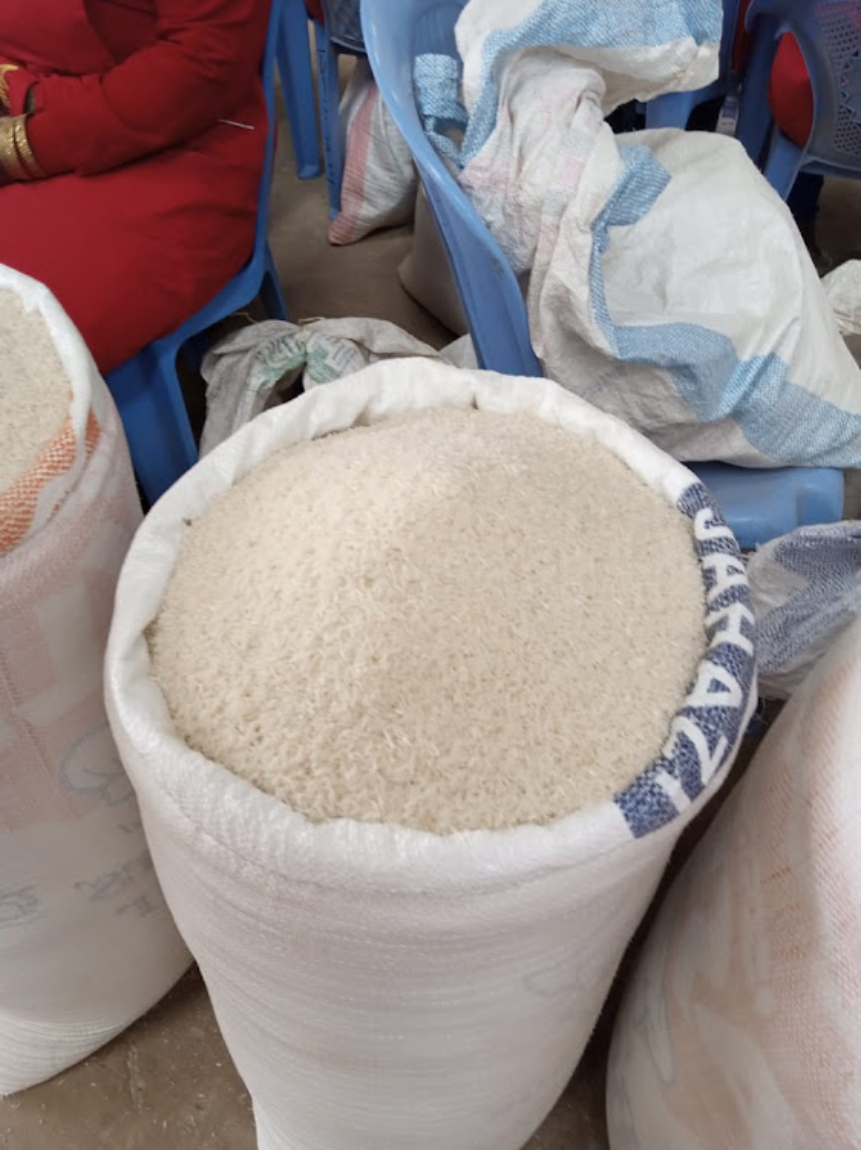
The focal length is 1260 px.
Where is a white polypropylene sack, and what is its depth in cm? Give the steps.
Location: (664, 278)
Edge pixels: (498, 80), (838, 466)
Size in the image = √((838 − 498)² + (466 − 80)²) = 514 px
Physical size ≈ 60.5 cm
Depth = focal length × physical size ÷ size in the image = 1260 × 60.5 ÷ 514 = 148.3 cm
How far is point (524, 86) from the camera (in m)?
1.512
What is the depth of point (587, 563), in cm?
90.6
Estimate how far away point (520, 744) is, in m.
0.825
